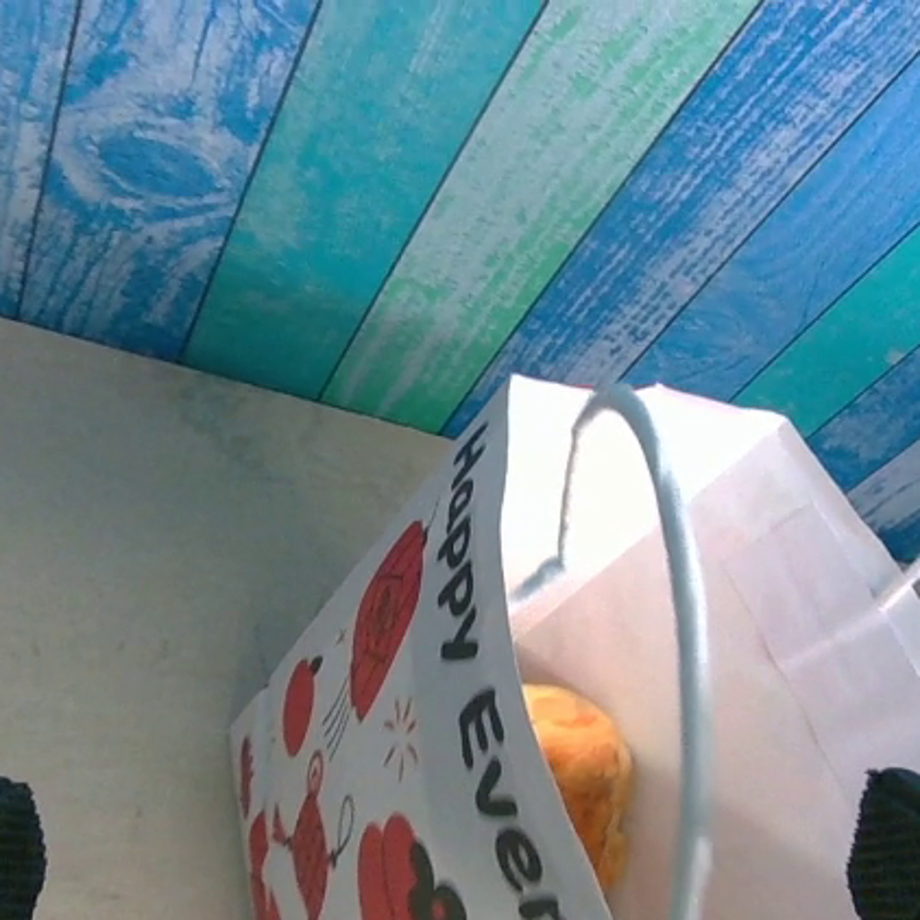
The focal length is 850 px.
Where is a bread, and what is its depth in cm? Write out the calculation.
Position in the image: (583, 746)
Endpoints: (559, 688), (627, 851)
Size in the image = √((627 − 559)² + (851 − 688)²) = 177 px
Actual size ≈ 6.8 cm
Depth = focal length × actual size / size in the image = 850 × 6.8 / 177 = 32.7 cm
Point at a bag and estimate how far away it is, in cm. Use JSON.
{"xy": [428, 903], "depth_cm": 20.1}
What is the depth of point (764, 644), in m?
0.28
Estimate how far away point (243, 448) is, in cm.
50.8
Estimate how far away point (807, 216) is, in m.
0.51
